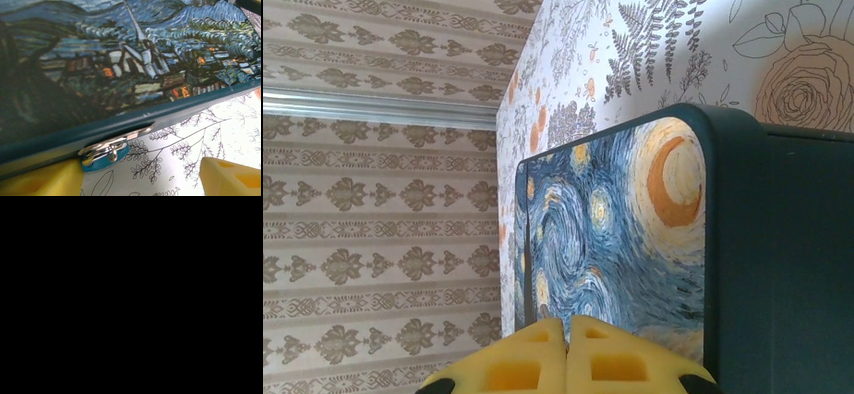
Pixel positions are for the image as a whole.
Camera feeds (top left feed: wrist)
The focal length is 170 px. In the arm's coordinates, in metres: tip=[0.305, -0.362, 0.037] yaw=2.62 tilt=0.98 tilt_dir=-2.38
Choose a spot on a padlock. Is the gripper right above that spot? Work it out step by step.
Padlock: at (103, 164)
Going straight down, the gripper lands at: (130, 169)
Error right in the image: about -0.021 m
Error up in the image: about 0.001 m
Image right, in the arm's axes = (cos(yaw), sin(yaw)) = (cos(2.62), sin(2.62)) = (-0.867, 0.498)
Image up, in the arm's axes = (-sin(yaw), cos(yaw)) = (-0.498, -0.867)
Move = error right * image right + error up * image up = -0.021 * (-0.867, 0.498) + 0.001 * (-0.498, -0.867) = (0.018, -0.011) m
Goal = tip + move = (0.305, -0.362) + (0.018, -0.011) = (0.323, -0.373) m
Length of the move = sqrt(0.018^2 + (-0.011)^2) = 0.021 m
Lined up (within 0.02 m)? 0.021 >= 0.02, so no
